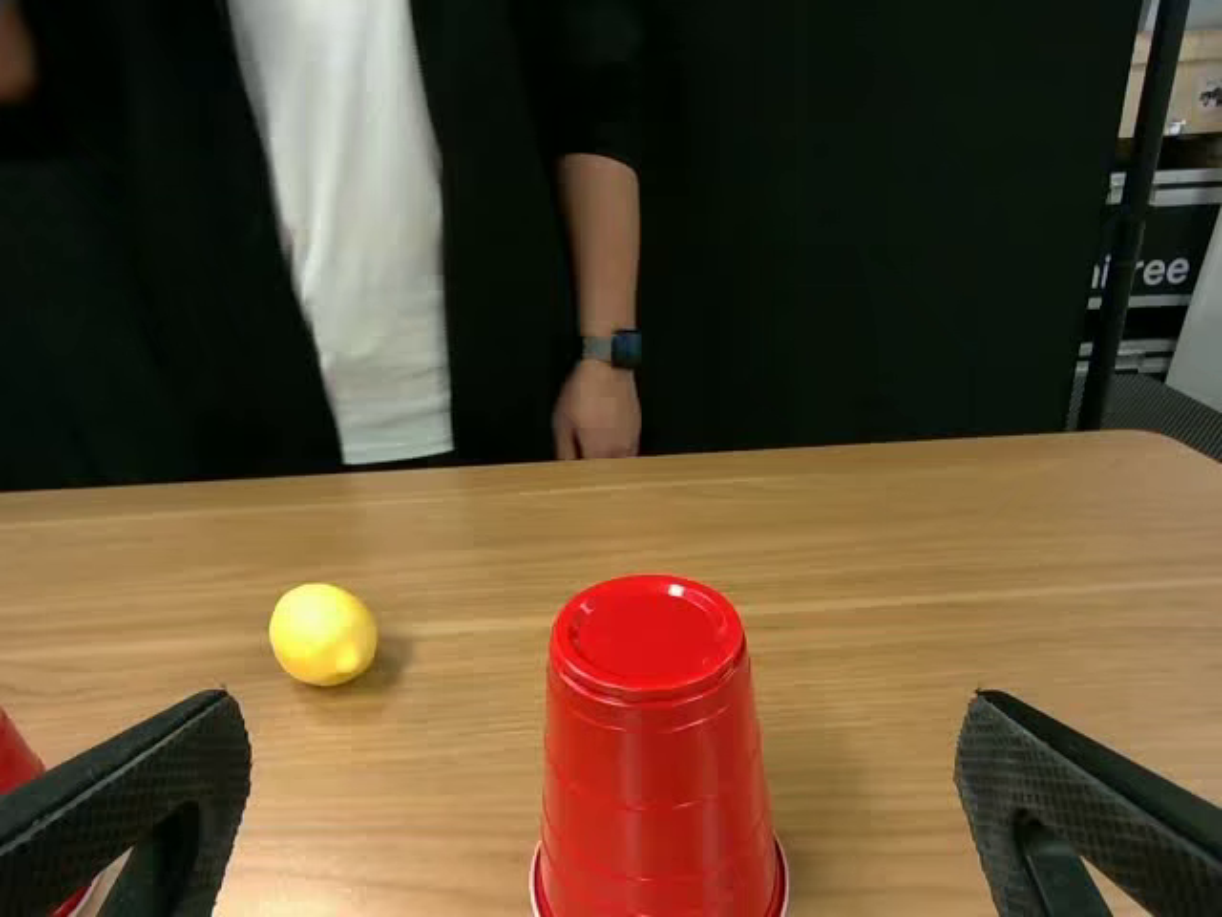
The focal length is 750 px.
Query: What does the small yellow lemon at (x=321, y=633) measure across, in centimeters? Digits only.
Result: 5.5
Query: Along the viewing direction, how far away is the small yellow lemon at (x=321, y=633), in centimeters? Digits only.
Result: 37.8
